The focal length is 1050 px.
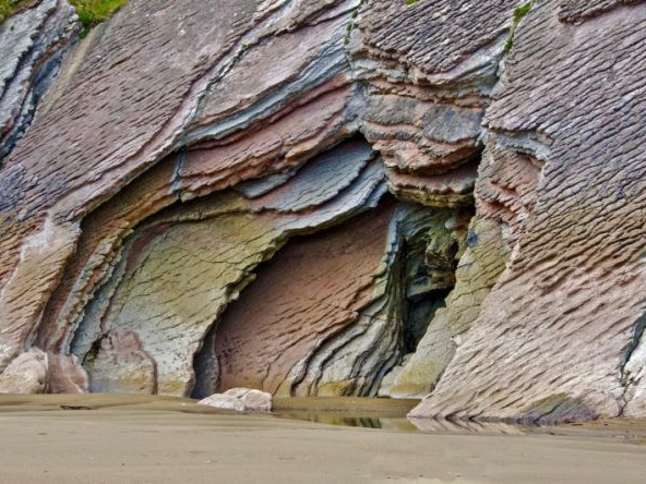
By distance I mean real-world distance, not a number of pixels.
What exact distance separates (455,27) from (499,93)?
127 cm

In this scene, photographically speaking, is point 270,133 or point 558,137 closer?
point 558,137

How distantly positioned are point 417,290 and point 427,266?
404 millimetres

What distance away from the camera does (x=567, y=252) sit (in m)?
9.40

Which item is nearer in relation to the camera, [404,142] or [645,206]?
[645,206]

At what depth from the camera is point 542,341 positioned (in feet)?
29.4

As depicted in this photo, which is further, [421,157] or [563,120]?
[421,157]

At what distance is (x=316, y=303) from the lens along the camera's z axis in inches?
536

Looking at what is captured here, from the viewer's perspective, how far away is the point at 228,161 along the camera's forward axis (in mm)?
13361

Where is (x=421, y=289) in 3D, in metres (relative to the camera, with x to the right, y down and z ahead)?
(1.30, 0.63, 13.95)

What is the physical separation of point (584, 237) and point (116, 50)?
7.64 meters

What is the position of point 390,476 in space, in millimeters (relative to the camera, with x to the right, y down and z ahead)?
(267, 935, 4195)

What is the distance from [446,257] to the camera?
43.4 feet

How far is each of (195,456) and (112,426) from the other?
189 centimetres

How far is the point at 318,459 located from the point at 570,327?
4.72 metres

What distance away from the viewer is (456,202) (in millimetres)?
12670

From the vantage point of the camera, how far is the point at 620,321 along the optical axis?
28.2 feet

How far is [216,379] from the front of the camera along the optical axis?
44.7ft

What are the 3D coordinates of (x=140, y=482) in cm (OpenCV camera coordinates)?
(-68, 89, 390)

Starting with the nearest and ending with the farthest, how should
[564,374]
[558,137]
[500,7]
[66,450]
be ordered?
[66,450], [564,374], [558,137], [500,7]

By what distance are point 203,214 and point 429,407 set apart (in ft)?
18.4

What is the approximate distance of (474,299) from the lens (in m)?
11.7

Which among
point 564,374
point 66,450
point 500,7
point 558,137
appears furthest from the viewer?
point 500,7
